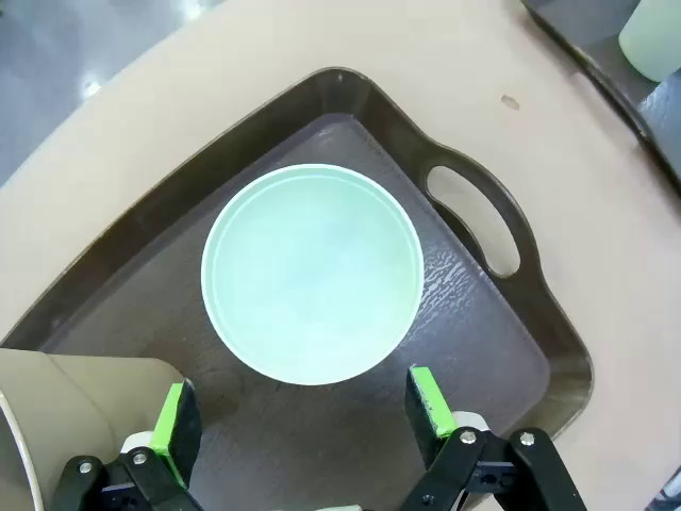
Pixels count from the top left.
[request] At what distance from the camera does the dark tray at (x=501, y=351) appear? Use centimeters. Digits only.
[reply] 23.1
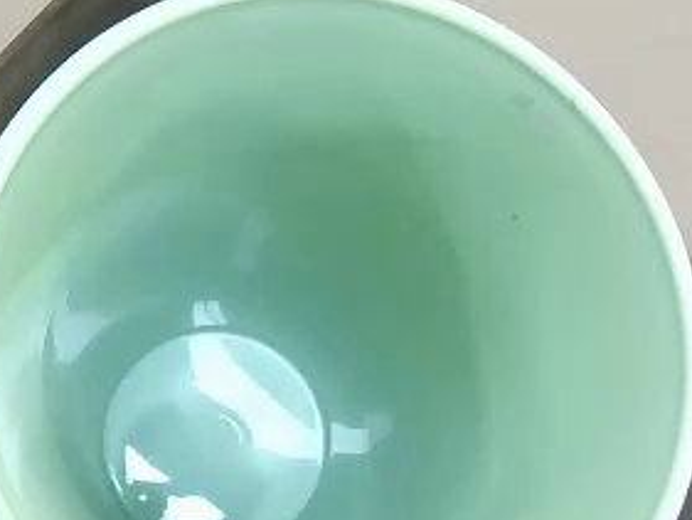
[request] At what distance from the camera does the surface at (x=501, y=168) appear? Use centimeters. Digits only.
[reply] 12.4
